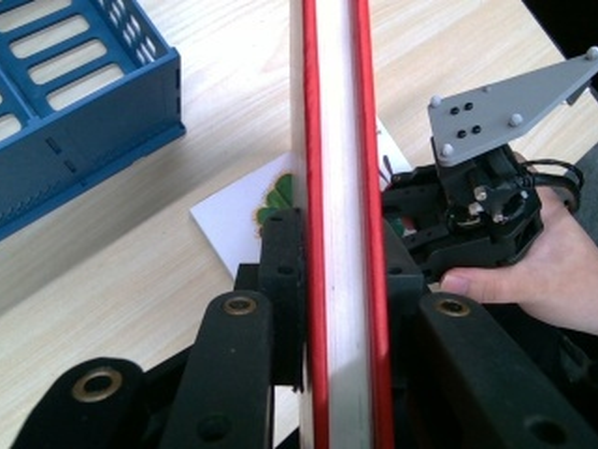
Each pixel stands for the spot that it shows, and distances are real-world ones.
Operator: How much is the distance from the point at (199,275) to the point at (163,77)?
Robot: roughly 139 millimeters
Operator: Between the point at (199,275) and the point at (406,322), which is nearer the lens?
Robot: the point at (406,322)
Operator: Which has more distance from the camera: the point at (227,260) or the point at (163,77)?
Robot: the point at (227,260)
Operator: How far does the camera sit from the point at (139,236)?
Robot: roughly 292 millimeters
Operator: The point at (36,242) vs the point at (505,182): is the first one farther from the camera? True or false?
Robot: true
